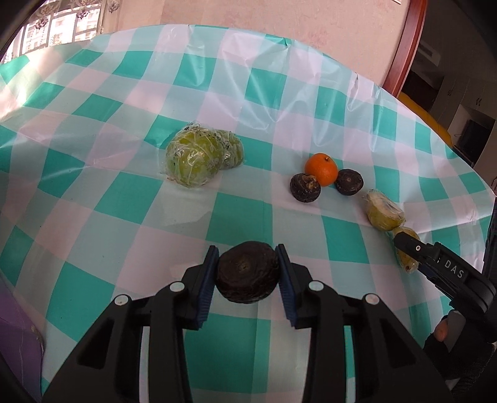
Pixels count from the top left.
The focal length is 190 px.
### If two balls were rolled at equal speed straight from the camera, one to the dark brown round fruit seen at 304,186 and one to the dark wrinkled fruit seen at 247,276, which object would be hit later, the dark brown round fruit seen at 304,186 or the dark wrinkled fruit seen at 247,276? Format: JSON
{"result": "the dark brown round fruit"}

### If the items were numbered upward starting from the bottom of the picture, which of the dark wrinkled fruit seen at 247,276 or the dark brown round fruit seen at 304,186 gets the smaller number? Format: JSON
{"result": "the dark wrinkled fruit"}

